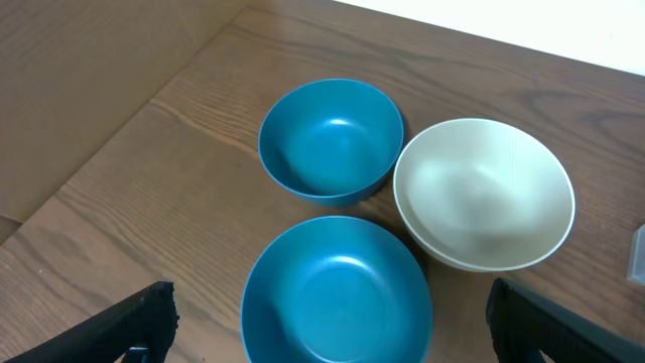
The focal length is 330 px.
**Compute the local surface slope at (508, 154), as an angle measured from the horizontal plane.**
Roughly 74 deg.

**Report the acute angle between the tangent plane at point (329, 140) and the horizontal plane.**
Roughly 6 deg.

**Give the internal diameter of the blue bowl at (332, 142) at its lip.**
Roughly 15.9 cm.

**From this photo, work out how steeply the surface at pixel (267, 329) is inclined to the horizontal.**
Roughly 65 deg.

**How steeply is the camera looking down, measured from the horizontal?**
Roughly 60 deg.

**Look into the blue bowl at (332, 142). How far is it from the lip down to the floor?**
Roughly 5.8 cm.

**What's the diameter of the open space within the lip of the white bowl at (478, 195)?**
Roughly 15.8 cm.

